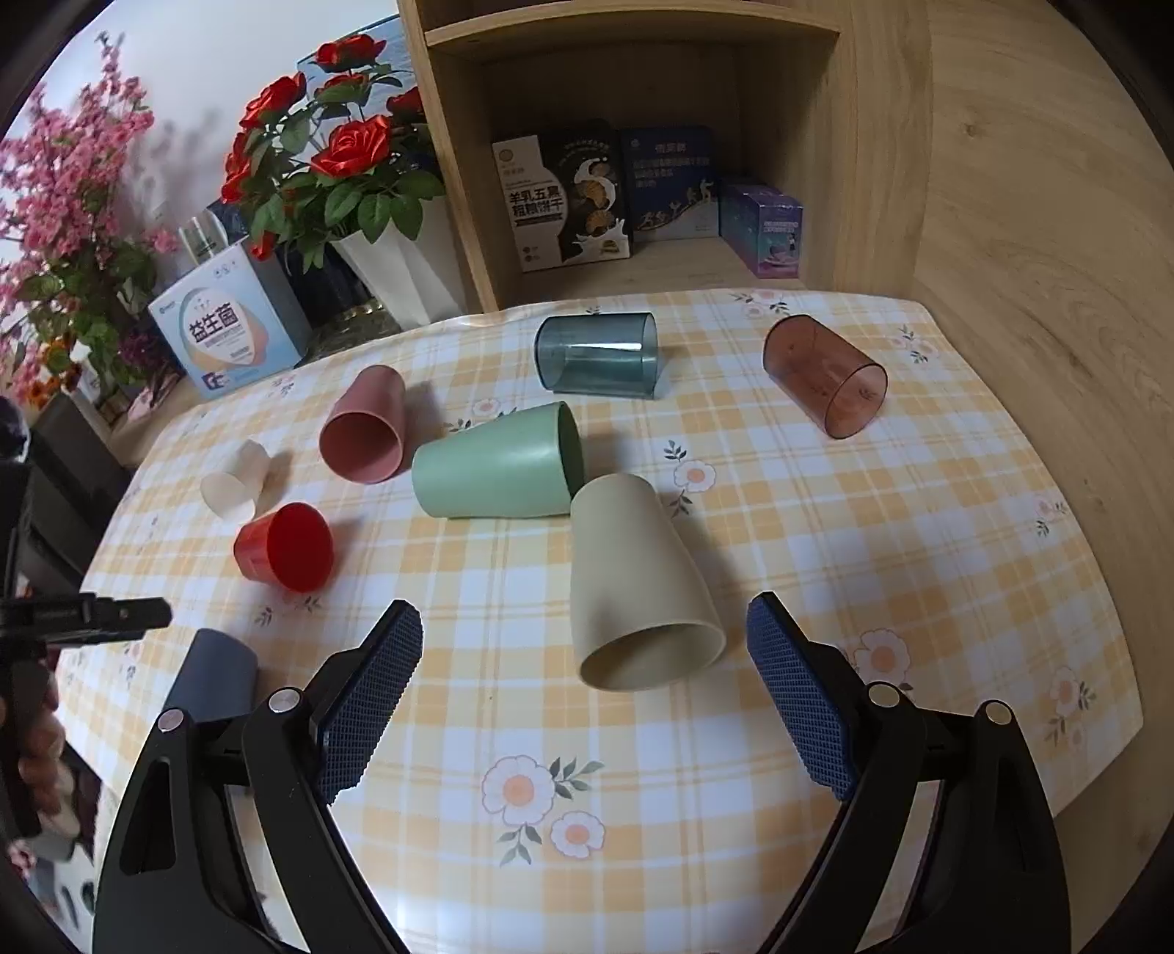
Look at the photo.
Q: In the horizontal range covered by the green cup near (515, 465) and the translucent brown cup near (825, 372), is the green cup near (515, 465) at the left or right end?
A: left
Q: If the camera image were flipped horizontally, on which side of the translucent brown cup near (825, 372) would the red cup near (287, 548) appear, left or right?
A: right
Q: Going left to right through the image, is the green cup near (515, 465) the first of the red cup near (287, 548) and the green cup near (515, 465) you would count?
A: no
